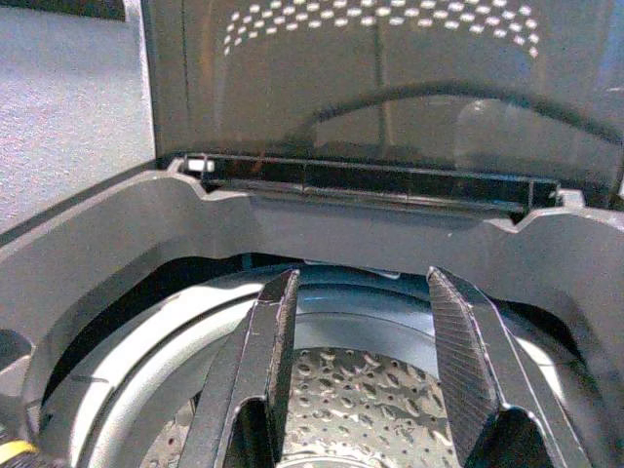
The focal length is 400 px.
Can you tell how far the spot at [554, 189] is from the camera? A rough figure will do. approx. 0.32 m
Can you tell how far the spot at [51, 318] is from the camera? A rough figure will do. approx. 0.27 m
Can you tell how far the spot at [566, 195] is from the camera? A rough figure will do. approx. 0.31 m
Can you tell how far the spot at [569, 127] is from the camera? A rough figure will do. approx. 0.31 m
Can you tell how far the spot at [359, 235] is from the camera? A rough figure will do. approx. 0.37 m
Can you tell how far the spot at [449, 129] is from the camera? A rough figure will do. approx. 0.34 m
